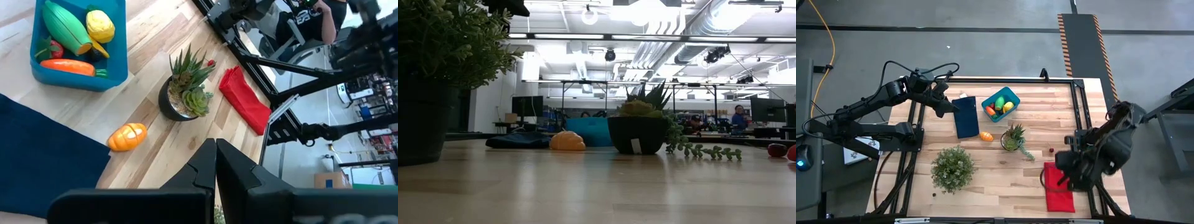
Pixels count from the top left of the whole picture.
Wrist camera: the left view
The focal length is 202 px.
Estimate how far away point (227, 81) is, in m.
0.613
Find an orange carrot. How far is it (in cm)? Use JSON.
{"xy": [68, 66], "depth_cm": 29.9}
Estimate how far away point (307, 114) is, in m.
3.463
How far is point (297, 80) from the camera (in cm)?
350.2
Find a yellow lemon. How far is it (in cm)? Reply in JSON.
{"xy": [101, 25], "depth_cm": 34.6}
